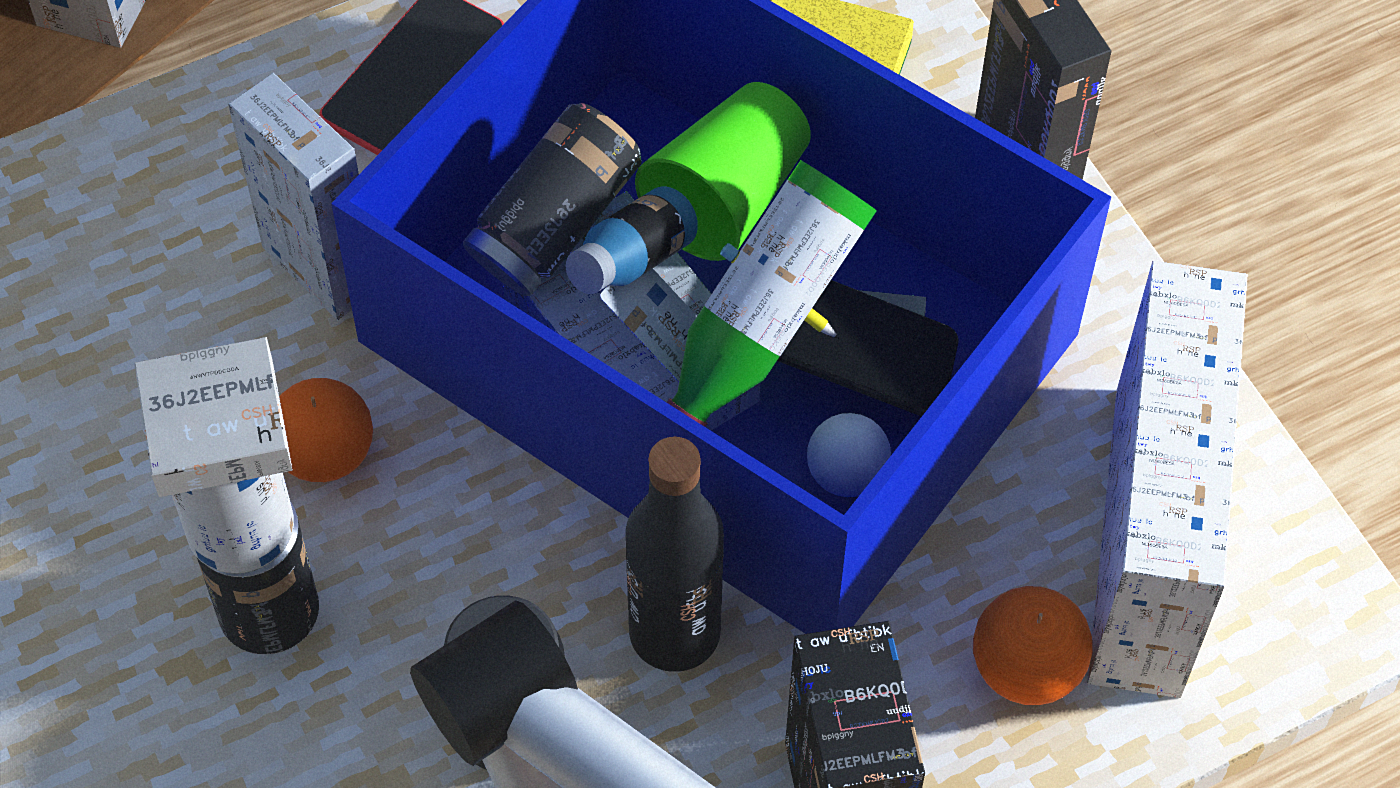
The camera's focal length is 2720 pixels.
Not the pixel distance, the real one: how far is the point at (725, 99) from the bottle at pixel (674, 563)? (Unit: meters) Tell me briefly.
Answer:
Looks like 0.44 meters.
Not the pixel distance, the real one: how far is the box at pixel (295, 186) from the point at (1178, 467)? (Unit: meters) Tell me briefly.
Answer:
Looks like 0.60 meters.
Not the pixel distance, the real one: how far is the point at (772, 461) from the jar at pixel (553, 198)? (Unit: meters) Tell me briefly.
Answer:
Looks like 0.23 meters.
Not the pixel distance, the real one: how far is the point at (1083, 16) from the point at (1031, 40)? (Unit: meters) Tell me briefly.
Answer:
Looks like 0.04 meters.
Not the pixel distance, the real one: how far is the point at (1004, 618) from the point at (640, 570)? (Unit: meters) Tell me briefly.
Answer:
Looks like 0.24 meters.
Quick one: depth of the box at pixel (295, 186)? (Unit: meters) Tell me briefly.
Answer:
Looks like 1.78 meters.
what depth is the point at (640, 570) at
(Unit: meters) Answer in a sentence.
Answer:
It's 1.65 meters away.
